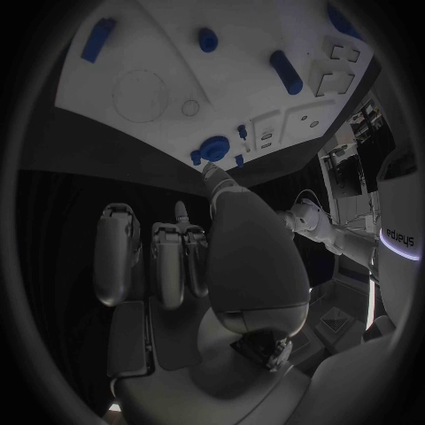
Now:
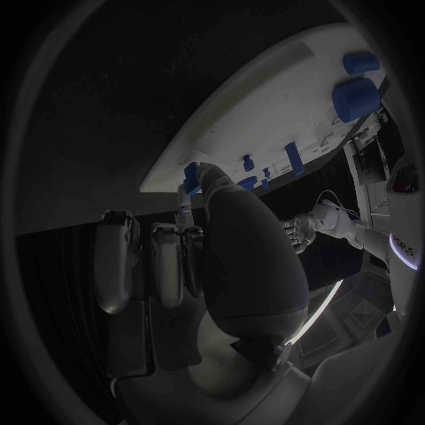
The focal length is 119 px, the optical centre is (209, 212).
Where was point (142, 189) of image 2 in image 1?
[58, 101]
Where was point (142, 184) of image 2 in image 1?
[60, 91]
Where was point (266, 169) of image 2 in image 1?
[241, 126]
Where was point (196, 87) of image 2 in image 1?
out of view
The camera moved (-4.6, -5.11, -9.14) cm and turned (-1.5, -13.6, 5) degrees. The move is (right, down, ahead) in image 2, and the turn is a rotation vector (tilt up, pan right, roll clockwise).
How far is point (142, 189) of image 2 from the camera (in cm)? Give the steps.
Same point in image 1: (58, 101)
Lens distortion: too large to triangulate
Depth by eye: about 16.0 cm
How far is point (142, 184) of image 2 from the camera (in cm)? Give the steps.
Same point in image 1: (60, 91)
Lens distortion: too large to triangulate
Depth by eye: about 15.5 cm
